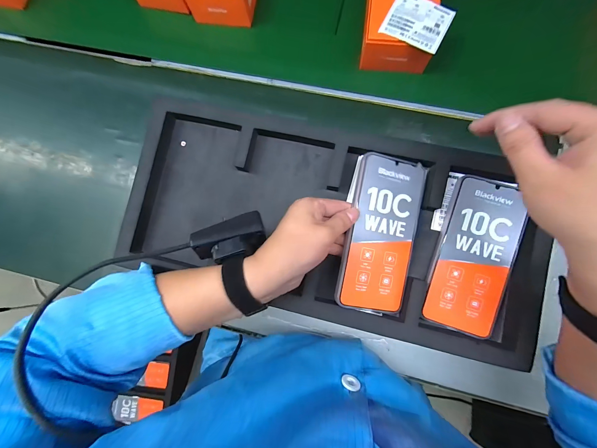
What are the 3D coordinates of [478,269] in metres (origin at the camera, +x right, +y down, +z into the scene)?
(0.203, 0.052, 0.295)

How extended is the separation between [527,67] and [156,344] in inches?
29.01

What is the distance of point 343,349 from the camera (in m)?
0.324

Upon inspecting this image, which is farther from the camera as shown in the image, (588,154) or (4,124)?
(4,124)

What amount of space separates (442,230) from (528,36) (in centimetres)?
47.3

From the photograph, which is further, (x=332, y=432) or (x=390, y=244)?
(x=390, y=244)

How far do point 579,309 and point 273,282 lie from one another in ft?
0.784

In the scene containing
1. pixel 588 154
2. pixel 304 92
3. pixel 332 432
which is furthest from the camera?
pixel 304 92

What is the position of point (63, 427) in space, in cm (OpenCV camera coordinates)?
(-16.4, 14.2, 18.3)

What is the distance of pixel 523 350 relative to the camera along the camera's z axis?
278 mm

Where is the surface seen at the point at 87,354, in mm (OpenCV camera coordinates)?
(-168, 103, 209)

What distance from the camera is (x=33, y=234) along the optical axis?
1.519 feet

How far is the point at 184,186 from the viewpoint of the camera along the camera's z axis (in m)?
0.345

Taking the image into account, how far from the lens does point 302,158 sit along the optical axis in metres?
0.333

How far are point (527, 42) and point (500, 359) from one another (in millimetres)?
567

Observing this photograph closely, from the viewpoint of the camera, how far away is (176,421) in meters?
0.177

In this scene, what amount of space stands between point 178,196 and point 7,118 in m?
0.381

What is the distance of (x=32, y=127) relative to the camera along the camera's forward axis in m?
0.441

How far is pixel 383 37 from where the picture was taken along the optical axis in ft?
1.217

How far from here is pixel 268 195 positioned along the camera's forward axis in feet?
1.093

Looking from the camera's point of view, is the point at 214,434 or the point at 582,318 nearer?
the point at 214,434

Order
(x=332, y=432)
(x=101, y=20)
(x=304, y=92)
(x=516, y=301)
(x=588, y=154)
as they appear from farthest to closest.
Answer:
(x=101, y=20) > (x=304, y=92) > (x=516, y=301) > (x=332, y=432) > (x=588, y=154)

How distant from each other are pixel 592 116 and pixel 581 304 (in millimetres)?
135
